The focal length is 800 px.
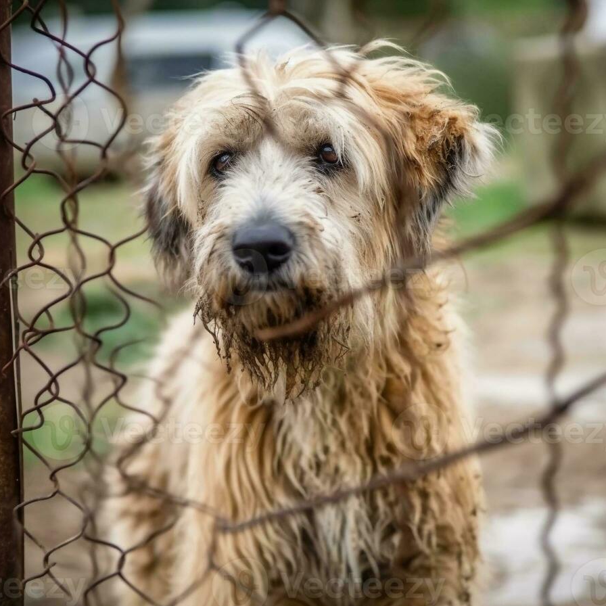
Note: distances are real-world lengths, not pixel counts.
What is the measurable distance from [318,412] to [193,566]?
0.66 metres

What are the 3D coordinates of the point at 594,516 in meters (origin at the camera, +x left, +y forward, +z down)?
(-1.47, 4.03, 1.08)

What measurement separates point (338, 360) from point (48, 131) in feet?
3.53

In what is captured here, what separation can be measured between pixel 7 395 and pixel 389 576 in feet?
4.40

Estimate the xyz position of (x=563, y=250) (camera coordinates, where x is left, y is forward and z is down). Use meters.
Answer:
(-0.41, 1.26, -0.08)

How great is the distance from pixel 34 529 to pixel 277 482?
2058mm

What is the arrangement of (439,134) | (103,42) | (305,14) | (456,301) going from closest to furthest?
(103,42)
(439,134)
(456,301)
(305,14)

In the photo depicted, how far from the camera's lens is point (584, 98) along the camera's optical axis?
9.81 meters

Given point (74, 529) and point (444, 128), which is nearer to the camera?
point (444, 128)

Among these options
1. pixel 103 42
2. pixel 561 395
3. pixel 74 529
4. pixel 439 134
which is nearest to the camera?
pixel 103 42

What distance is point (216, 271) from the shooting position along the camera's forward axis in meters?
2.16

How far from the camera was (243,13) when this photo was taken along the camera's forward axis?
1980 centimetres

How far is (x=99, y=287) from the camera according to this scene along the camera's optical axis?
7990 mm

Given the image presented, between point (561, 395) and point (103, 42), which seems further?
point (561, 395)

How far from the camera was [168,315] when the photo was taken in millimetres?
5065

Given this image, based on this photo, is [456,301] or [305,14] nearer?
[456,301]

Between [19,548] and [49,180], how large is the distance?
13279 millimetres

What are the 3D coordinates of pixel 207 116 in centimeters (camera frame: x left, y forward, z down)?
(30, 249, -58)

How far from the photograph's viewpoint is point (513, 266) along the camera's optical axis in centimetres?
889

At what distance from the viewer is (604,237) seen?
942 cm

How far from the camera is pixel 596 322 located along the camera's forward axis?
704 cm

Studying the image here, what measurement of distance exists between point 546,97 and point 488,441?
9970 mm

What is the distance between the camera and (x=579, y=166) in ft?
29.4
